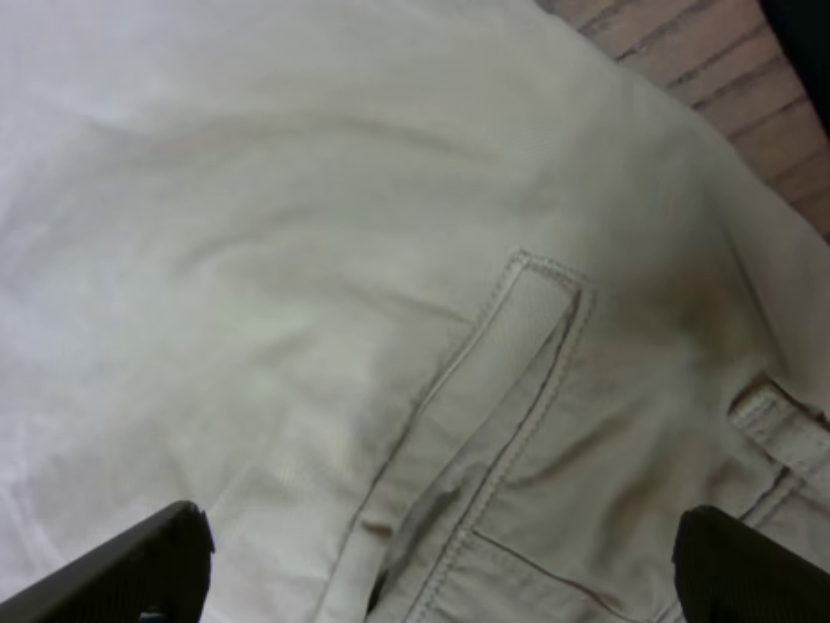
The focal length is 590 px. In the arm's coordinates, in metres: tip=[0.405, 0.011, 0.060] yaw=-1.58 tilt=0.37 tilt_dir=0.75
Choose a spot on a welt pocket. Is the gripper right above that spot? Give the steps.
Welt pocket: at (501, 397)
Spot straight below the gripper: (505, 415)
Gap right in the picture ~ -0.001 m
Gap up in the picture ~ 0.005 m
Picture right, in the arm's axes = (cos(yaw), sin(yaw)) = (cos(-1.58), sin(-1.58)) = (-0.009, -1.000)
Picture up, in the arm's axes = (-sin(yaw), cos(yaw)) = (1.000, -0.009)
Move = gap right * picture right + gap up * picture up = -0.001 * (-0.009, -1.000) + 0.005 * (1.000, -0.009) = (0.005, 0.001) m
New position = tip + move = (0.405, 0.011) + (0.005, 0.001) = (0.410, 0.012) m
Distance to move = sqrt(0.005**2 + 0.001**2) = 0.005 m
Lined up (within 0.02 m)? 0.005 < 0.02, so yes
